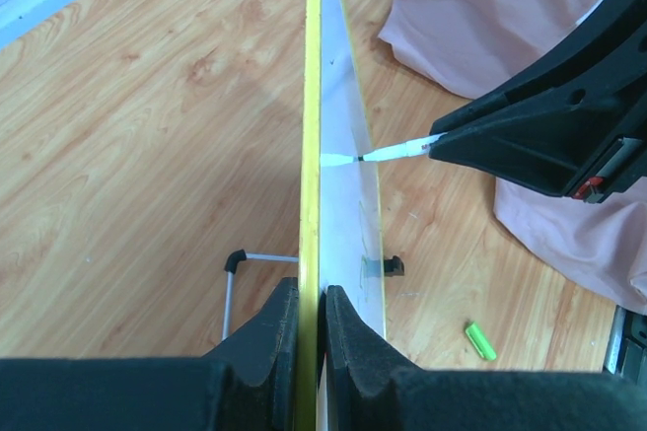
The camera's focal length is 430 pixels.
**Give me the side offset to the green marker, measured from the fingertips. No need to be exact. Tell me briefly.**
That's 0.16 m to the right.

